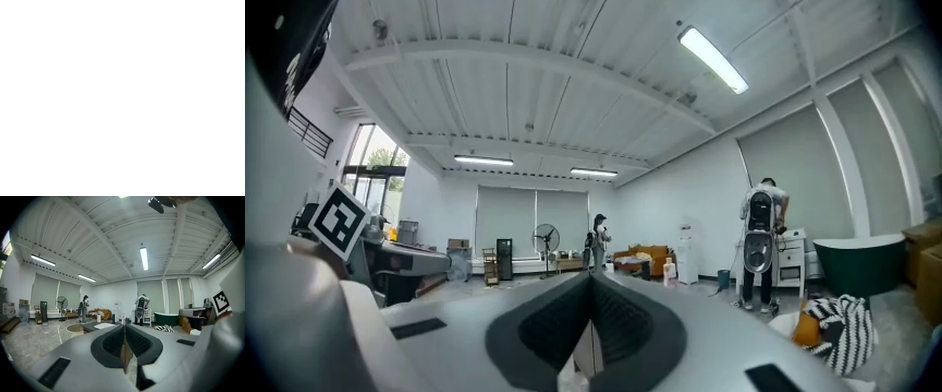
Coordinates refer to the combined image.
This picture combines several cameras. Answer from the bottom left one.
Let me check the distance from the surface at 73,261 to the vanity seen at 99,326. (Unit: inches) 110.2 inches
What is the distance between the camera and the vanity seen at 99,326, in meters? 0.890 meters
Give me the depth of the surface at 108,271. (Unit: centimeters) 304.0 centimeters
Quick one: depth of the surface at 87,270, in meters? 2.556 meters
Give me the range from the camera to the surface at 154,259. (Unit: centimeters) 194.4 centimeters
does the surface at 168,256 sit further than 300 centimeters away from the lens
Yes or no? no
